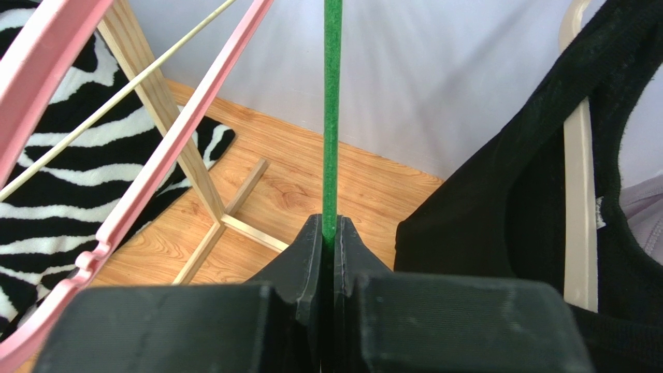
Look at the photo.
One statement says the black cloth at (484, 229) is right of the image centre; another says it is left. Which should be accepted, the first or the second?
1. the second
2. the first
2
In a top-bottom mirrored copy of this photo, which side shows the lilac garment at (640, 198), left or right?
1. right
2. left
1
